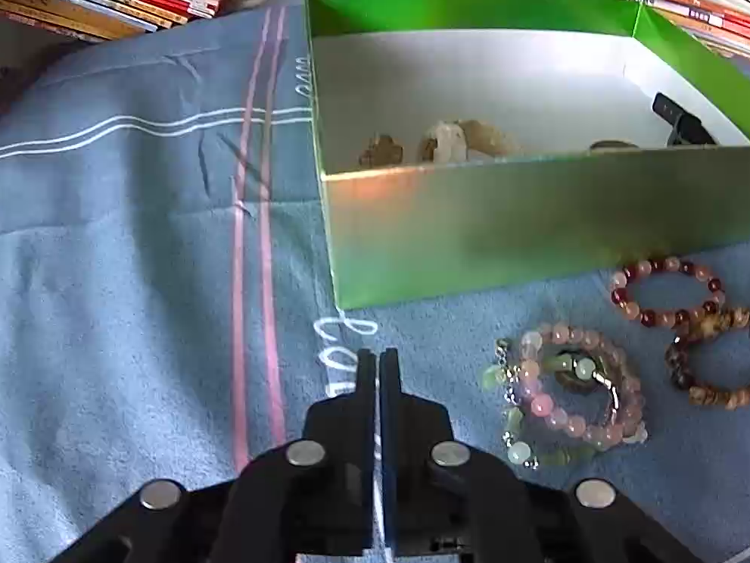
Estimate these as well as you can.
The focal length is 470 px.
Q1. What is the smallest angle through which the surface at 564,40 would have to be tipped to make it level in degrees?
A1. 84

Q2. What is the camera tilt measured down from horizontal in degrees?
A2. 52

